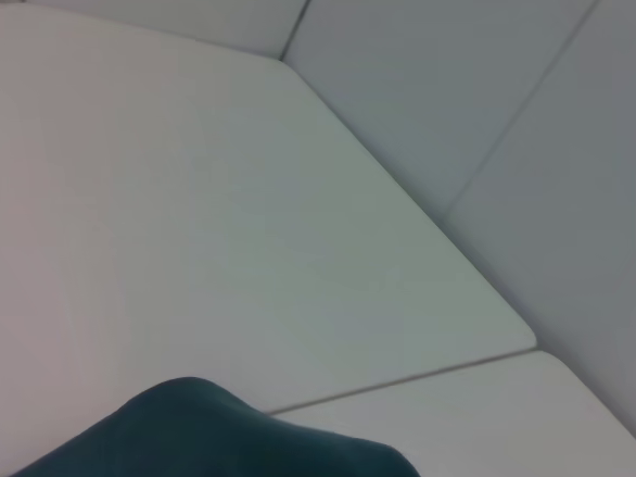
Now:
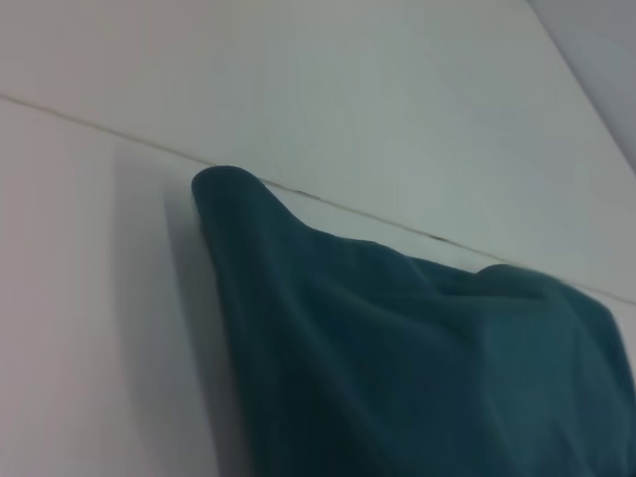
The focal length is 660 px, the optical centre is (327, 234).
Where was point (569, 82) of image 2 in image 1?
[341, 137]
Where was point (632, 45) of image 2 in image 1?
[386, 86]
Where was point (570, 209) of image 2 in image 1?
[335, 301]
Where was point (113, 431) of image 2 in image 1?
out of view
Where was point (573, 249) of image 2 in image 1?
[337, 352]
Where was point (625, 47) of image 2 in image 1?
[381, 89]
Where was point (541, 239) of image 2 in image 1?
[292, 364]
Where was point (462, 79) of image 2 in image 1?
[193, 207]
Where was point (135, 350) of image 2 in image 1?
out of view
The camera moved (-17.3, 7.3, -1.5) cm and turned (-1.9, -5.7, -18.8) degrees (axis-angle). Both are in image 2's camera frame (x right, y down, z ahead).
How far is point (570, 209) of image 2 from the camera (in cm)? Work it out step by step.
Match in image 1: (335, 301)
Lens distortion: small
Without the rotation = (335, 301) rotated by (1.9, 5.7, 18.8) degrees = (381, 289)
Parallax in x = 381 - 570 = -189 px
Pixels from centre = 381 - 327 = 54 px
Depth = (focal length * move right - pixels from centre * move ahead) / parallax = (660 * (-17.3) - 54 * (-1.5)) / (-189) = (-11418 - (-81)) / (-189) = -11337 / (-189) = 60.0 cm
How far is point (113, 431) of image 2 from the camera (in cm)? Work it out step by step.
Match in image 1: out of view, so can't triangulate
Depth by eye ~ 21.2 cm
